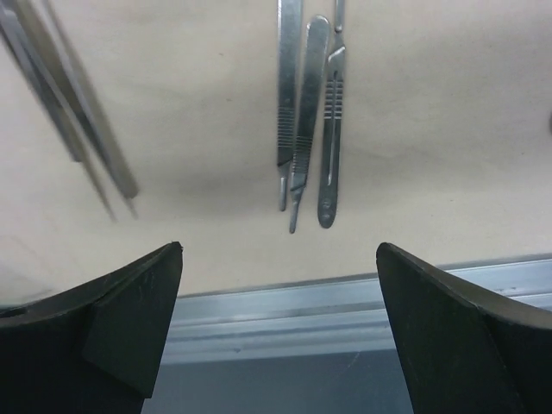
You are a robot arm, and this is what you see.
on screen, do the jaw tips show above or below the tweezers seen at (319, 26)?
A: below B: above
A
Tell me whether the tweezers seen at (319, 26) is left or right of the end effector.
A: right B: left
A
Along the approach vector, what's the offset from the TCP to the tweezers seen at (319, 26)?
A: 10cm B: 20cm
A
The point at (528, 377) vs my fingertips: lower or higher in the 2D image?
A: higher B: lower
B
